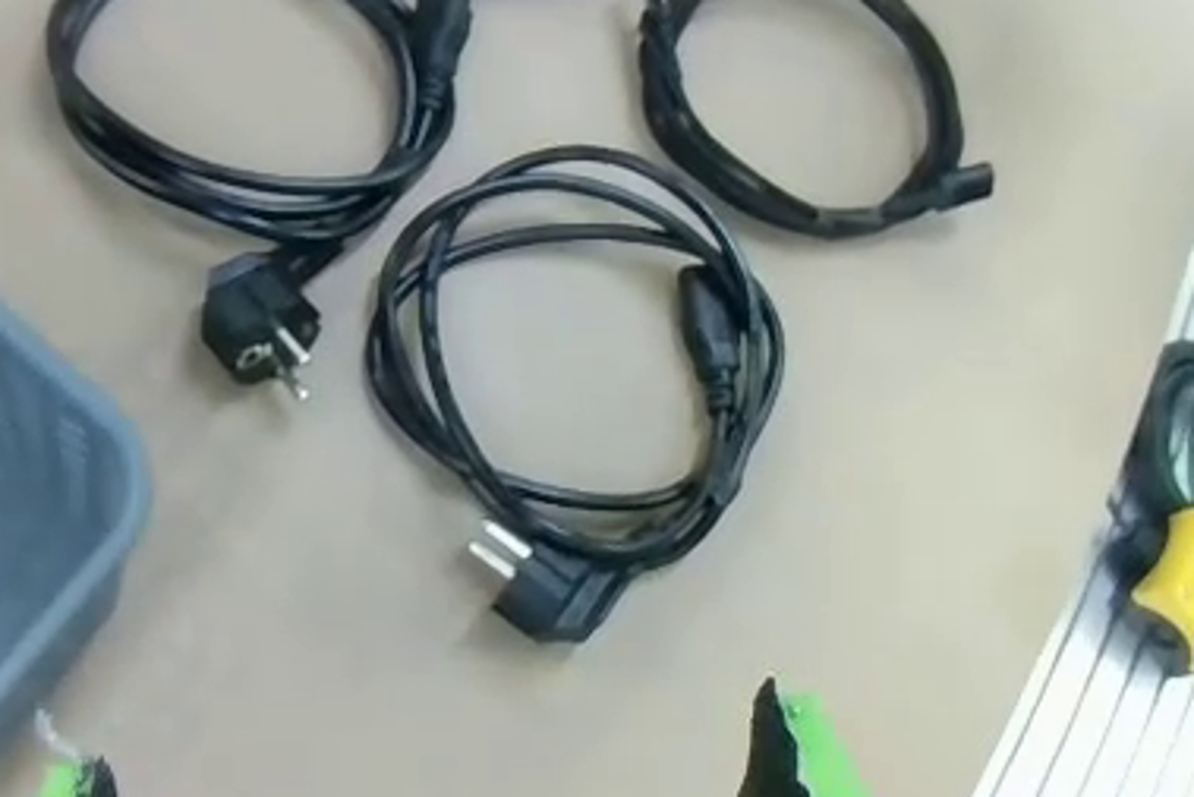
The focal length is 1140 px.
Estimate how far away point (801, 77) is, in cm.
49.5
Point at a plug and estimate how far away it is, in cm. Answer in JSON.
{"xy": [256, 326], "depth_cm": 37.3}
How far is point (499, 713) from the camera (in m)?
0.390
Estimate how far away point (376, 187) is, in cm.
40.8
